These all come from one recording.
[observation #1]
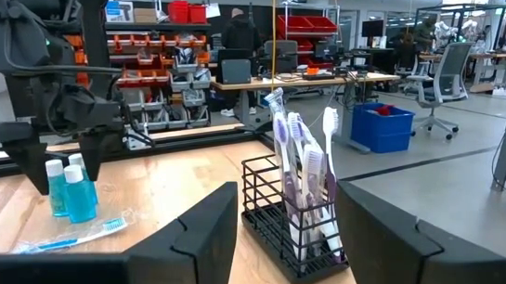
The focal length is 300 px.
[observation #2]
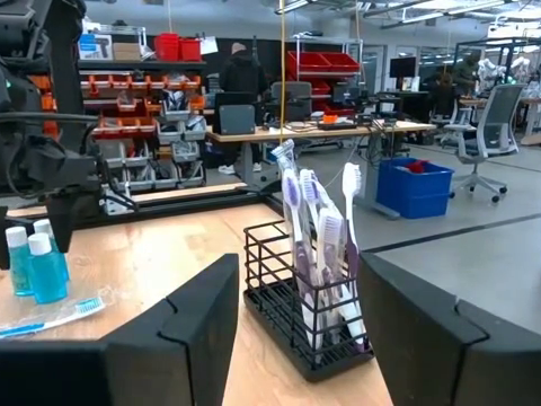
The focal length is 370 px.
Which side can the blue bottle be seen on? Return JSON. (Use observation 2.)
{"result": "left"}
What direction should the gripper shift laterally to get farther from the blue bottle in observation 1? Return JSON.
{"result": "right"}
